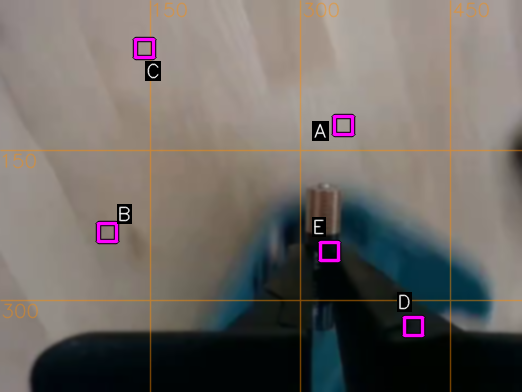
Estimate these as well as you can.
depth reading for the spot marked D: 5.8 cm
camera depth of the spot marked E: 9.6 cm
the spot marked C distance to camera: 21.3 cm
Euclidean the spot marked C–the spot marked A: 13.4 cm
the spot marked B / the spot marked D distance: 21.0 cm
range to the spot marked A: 23.9 cm
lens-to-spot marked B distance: 22.8 cm
